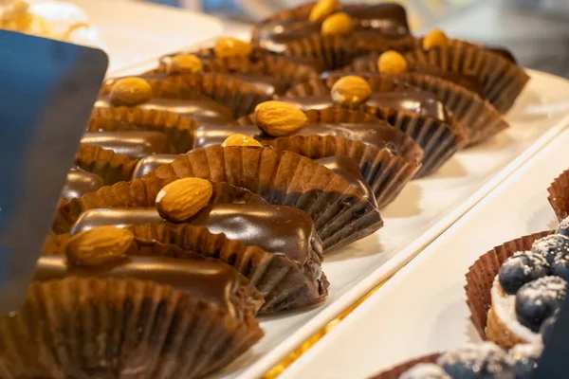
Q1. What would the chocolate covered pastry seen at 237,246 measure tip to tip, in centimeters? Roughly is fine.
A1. approx. 9 cm

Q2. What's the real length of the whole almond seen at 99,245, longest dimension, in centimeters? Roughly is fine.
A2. approx. 2 cm

